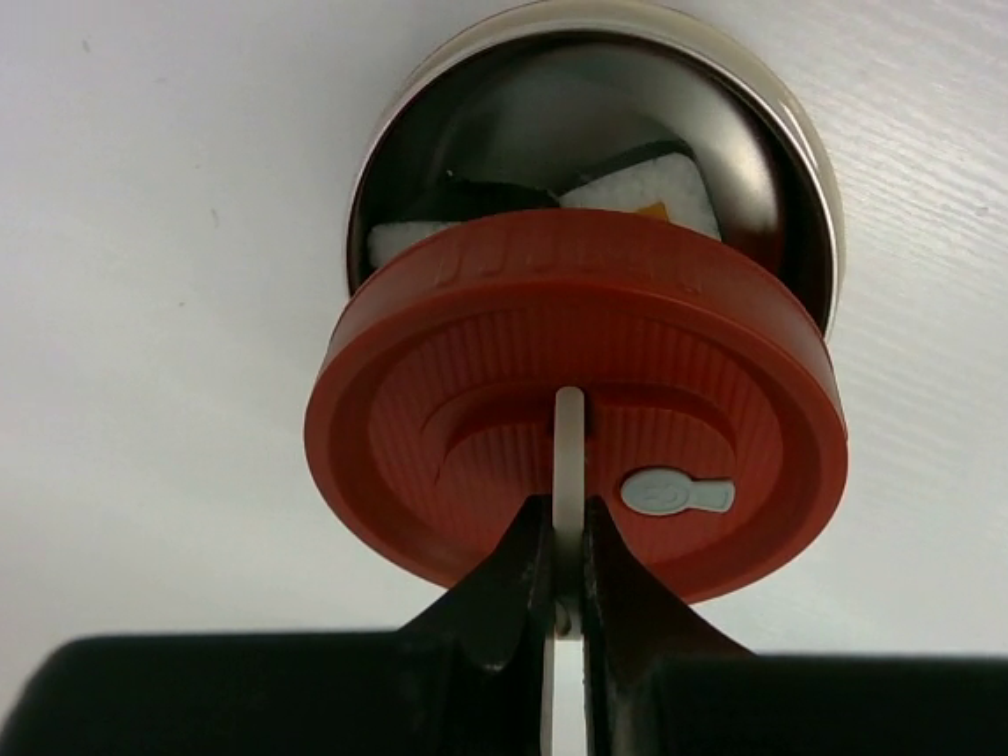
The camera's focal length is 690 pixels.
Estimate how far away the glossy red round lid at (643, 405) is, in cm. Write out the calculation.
Physical span ≈ 9.5 cm
Edge pixels: (317, 384), (842, 418)
Apparent span = √((842 - 317)² + (418 - 384)²) = 526 px
Distance = focal length × physical span / apparent span = 690 × 9.5 / 526 = 12.5 cm
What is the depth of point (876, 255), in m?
0.188
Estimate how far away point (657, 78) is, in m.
0.138
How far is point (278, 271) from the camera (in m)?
0.220
